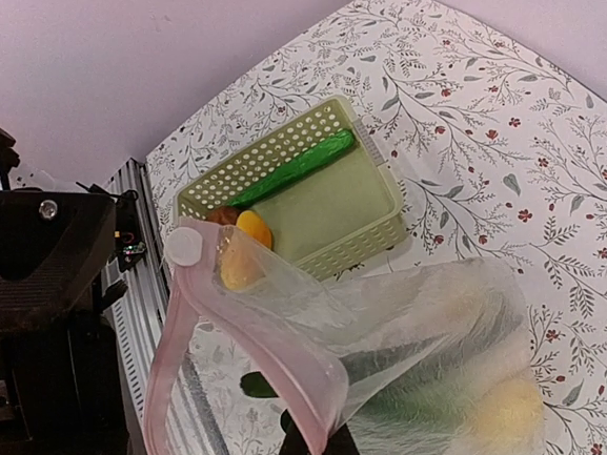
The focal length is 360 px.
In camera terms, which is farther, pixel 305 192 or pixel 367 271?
pixel 305 192

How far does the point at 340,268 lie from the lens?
429 millimetres

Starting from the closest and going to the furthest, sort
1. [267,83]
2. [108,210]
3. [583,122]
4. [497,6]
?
1. [108,210]
2. [583,122]
3. [497,6]
4. [267,83]

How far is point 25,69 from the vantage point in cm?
53.2

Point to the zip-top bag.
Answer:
(417, 336)

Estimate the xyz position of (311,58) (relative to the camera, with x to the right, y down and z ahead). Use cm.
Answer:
(1.5, -33.7, 66.1)

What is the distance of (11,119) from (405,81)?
807 mm

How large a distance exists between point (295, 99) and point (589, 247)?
0.525 metres

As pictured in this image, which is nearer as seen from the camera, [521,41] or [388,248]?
[388,248]

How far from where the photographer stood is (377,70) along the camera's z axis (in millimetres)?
568

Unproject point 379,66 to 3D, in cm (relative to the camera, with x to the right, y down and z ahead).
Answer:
(13.0, -27.9, 56.9)

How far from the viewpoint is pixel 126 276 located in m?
0.628

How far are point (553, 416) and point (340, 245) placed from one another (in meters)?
0.296

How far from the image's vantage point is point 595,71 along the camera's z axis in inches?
14.10

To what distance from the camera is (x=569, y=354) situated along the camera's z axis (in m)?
0.283

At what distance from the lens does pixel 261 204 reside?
1.789ft

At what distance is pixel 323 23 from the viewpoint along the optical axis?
706 millimetres

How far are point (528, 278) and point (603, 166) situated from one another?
186 mm
